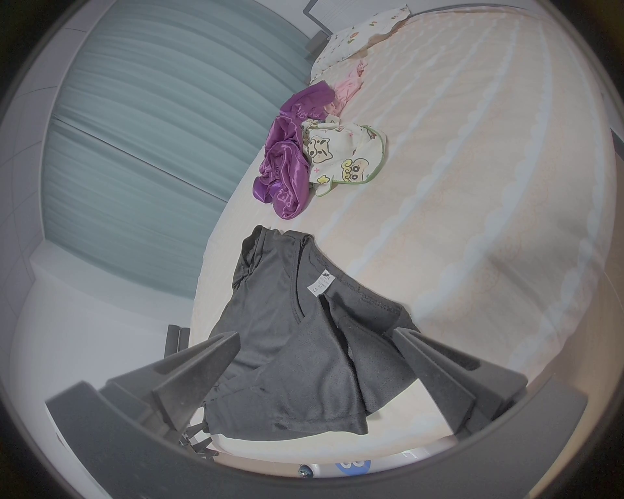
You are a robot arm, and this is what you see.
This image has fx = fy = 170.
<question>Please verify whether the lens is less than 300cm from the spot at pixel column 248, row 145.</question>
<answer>yep</answer>
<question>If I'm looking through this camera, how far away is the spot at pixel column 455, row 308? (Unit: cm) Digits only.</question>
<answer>9.3</answer>
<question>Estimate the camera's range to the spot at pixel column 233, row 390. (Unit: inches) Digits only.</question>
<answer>9.4</answer>
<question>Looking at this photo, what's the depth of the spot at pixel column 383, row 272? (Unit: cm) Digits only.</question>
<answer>14.8</answer>
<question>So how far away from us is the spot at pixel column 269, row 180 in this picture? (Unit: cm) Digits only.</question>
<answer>36.2</answer>
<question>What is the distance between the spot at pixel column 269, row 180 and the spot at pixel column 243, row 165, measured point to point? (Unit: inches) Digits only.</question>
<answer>52.3</answer>
